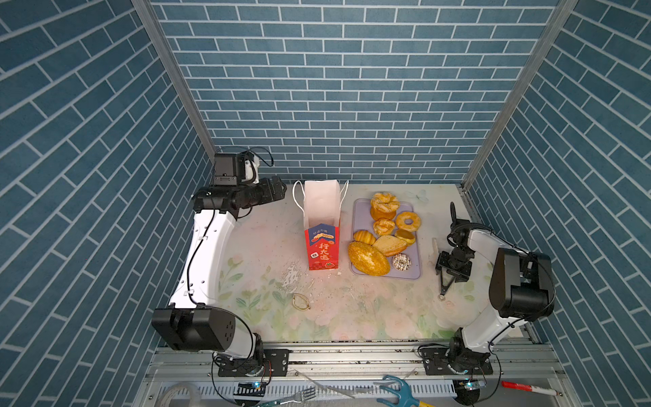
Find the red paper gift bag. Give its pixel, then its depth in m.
(322, 196), 0.944 m
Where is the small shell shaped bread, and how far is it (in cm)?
(382, 226), 103.5 cm
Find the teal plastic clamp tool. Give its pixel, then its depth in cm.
(405, 398), 67.7 cm
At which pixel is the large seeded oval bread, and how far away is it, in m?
(364, 257), 0.911 m
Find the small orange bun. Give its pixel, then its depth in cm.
(405, 235), 100.5 cm
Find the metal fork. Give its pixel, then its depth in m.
(305, 394), 0.697 m
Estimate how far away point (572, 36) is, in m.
0.720
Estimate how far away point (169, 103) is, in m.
0.857
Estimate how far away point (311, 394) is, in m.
0.696
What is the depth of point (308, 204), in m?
0.979
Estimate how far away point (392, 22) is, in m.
0.761
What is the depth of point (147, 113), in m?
0.751
